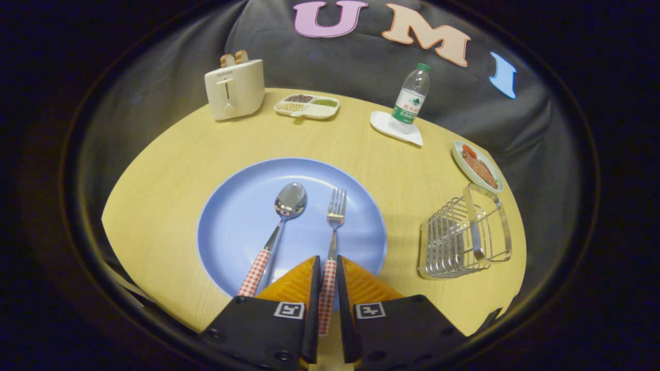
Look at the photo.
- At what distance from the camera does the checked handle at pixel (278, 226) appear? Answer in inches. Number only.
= 7.1
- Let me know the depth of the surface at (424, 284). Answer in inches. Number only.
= 6.5
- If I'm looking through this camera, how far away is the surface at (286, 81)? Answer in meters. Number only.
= 0.559
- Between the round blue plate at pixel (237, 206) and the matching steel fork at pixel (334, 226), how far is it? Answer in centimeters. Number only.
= 12.4
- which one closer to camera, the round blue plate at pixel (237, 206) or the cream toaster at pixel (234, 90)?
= round blue plate
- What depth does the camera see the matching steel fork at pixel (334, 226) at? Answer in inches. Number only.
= 7.6
